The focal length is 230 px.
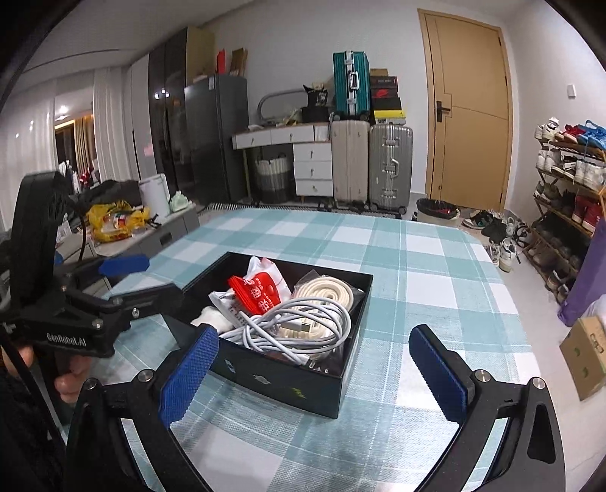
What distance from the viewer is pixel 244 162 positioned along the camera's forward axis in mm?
2143

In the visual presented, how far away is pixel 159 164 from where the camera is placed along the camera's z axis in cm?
240.1

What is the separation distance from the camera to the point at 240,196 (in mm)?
2299

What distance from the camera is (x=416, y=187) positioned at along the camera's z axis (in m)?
2.091

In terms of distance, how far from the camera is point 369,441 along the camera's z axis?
143 mm

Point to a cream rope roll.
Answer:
[329,294]

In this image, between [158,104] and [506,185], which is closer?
[506,185]

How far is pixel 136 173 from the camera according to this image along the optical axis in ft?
8.232

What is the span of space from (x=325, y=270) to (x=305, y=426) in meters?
0.149

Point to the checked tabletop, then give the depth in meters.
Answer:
(428, 288), 0.310 meters

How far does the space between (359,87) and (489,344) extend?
6.282ft

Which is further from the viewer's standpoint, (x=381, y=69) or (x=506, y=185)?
(x=506, y=185)

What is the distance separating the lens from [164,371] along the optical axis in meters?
0.064

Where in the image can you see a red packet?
[261, 291]

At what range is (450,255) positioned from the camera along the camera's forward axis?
0.387 m

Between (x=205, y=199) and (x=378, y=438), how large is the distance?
2679mm

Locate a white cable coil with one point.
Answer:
(303,329)

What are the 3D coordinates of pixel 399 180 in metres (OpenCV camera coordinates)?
(0.665, -0.642, 1.666)

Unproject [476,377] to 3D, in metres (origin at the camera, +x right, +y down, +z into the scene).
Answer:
(0.058, 0.041, 0.061)

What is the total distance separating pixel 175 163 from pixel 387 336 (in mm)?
3028

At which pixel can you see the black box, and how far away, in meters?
(288, 373), 0.142 meters

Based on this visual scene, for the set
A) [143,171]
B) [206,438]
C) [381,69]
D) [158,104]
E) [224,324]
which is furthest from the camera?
[143,171]
